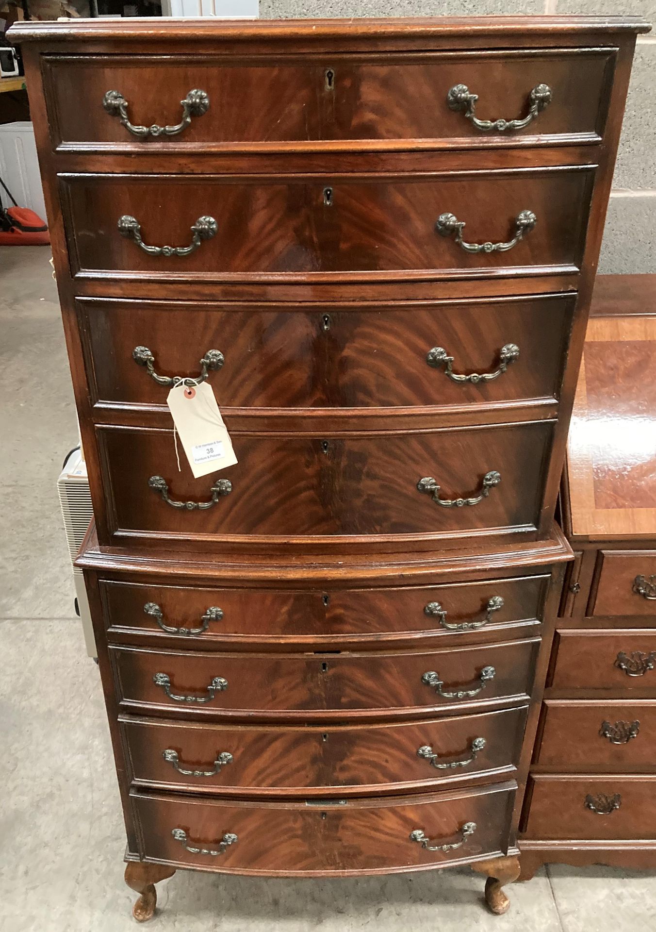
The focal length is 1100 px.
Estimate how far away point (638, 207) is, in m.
1.825
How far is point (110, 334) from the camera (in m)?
1.384
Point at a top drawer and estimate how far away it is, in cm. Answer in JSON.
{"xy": [328, 100], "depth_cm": 125.2}
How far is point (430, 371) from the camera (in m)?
1.405
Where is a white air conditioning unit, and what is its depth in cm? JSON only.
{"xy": [77, 531], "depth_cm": 231.4}
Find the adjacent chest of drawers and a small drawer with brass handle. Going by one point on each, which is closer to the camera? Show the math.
Adjacent chest of drawers: at (334, 409), depth ≈ 141.9 cm
Small drawer with brass handle: at (322, 682), depth ≈ 160.7 cm
Comparison: 141.9 < 160.7
Answer: adjacent chest of drawers
